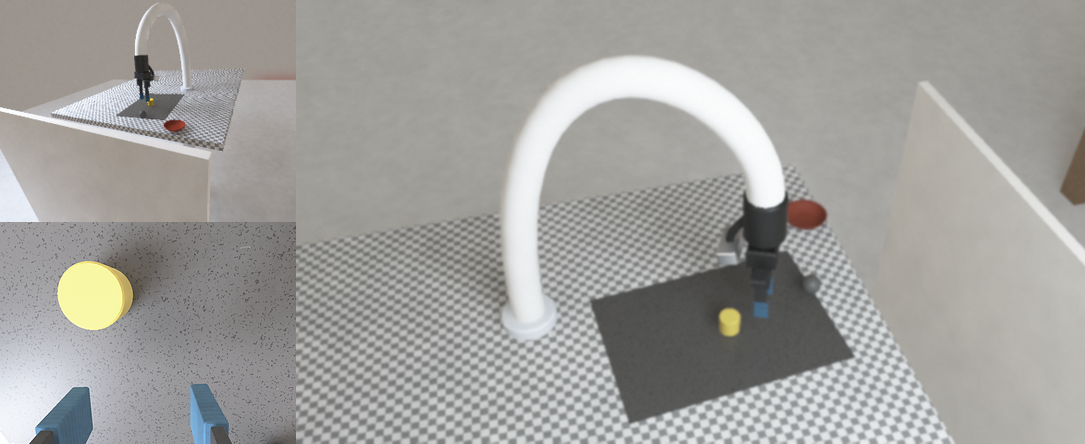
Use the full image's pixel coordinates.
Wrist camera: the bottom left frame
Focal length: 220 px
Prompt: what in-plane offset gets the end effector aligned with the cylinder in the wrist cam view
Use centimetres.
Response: Left: 2.3 cm, up: 5.1 cm

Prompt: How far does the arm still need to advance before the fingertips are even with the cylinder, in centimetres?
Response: 1.4 cm

